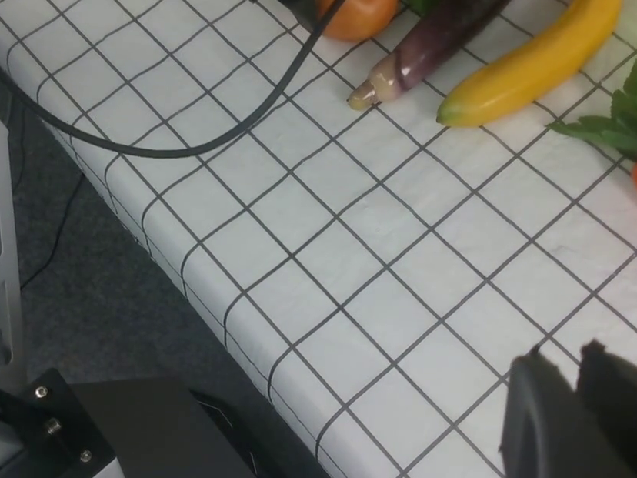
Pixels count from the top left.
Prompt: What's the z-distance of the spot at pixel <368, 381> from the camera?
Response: About 0.423 metres

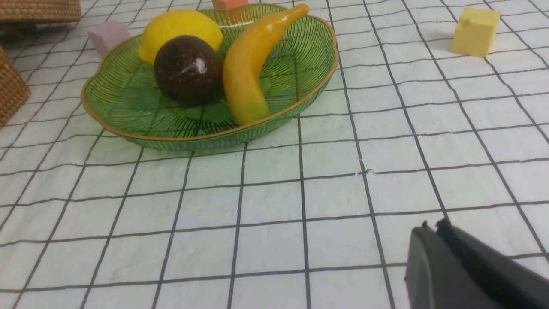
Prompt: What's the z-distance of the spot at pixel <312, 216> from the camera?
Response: About 0.280 metres

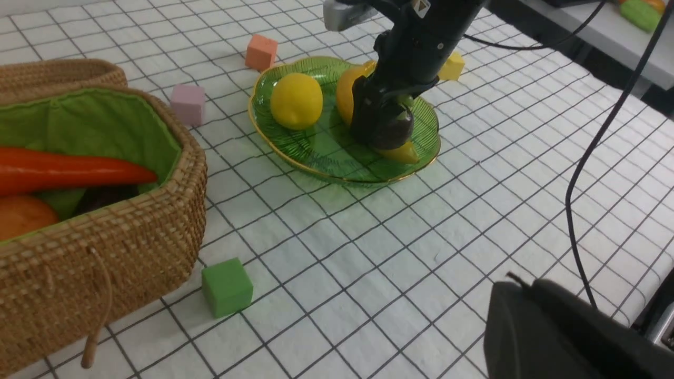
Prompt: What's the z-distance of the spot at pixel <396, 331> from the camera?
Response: About 0.471 metres

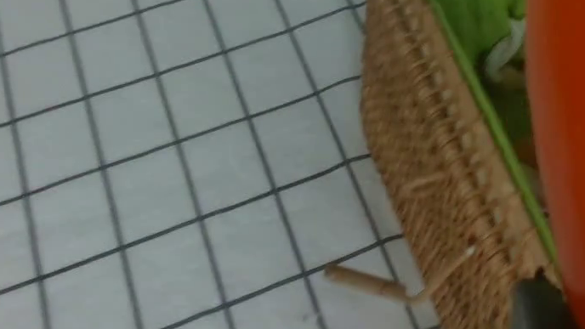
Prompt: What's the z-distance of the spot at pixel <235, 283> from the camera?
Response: About 0.389 metres

